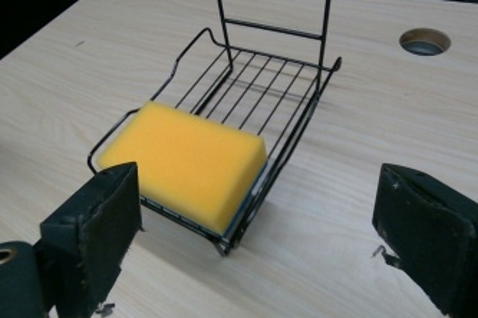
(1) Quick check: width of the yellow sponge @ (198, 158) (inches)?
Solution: about 2.7 inches
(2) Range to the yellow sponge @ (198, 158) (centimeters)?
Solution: about 21.3 centimeters
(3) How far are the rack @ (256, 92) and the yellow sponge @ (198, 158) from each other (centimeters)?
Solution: about 15.5 centimeters
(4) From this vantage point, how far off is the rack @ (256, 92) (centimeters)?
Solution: about 34.1 centimeters
